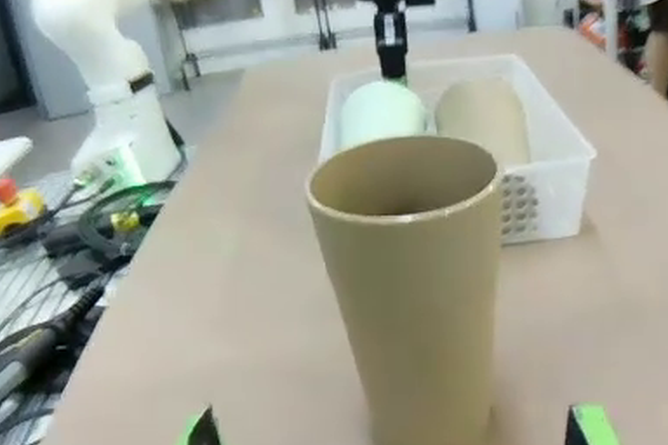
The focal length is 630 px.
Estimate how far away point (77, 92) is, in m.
3.804
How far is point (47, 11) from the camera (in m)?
0.788
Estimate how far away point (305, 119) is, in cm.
80.0
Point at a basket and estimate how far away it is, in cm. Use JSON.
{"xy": [545, 190], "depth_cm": 46.1}
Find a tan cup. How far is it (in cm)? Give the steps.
Pixel: (387, 190)
Edge pixels: (336, 298), (494, 298)
Size in the image = 494 − 336 = 158 px
Physical size ≈ 7.0 cm
Distance = focal length × physical size ÷ size in the image = 630 × 7.0 ÷ 158 = 27.9 cm
